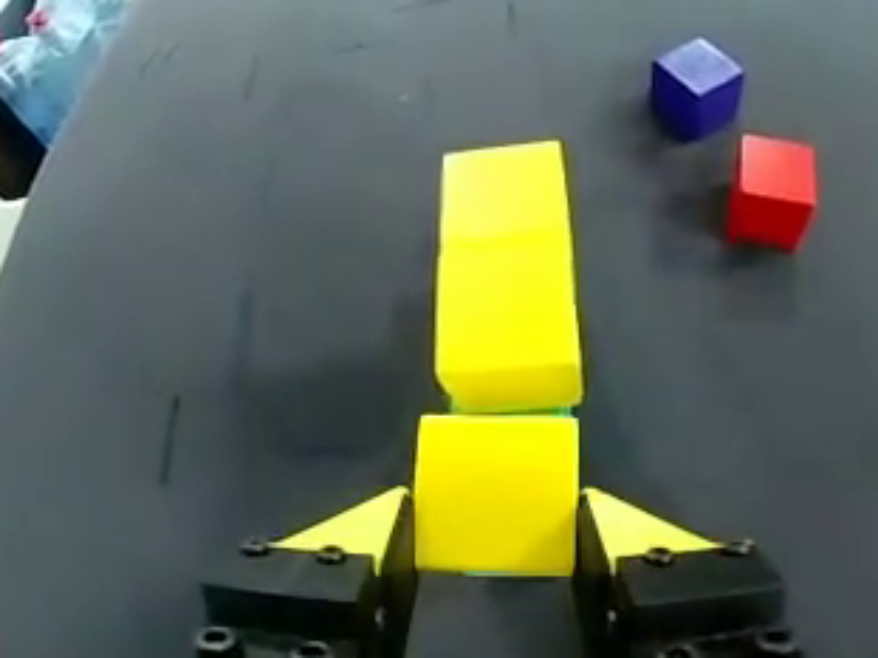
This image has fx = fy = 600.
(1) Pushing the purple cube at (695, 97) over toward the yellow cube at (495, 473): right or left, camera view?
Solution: left
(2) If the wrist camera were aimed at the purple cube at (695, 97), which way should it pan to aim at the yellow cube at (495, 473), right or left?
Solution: left
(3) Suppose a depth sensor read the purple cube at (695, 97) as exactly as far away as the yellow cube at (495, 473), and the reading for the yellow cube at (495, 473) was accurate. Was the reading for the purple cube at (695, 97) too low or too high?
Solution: too low
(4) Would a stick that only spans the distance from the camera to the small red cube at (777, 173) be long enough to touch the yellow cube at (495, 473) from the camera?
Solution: yes
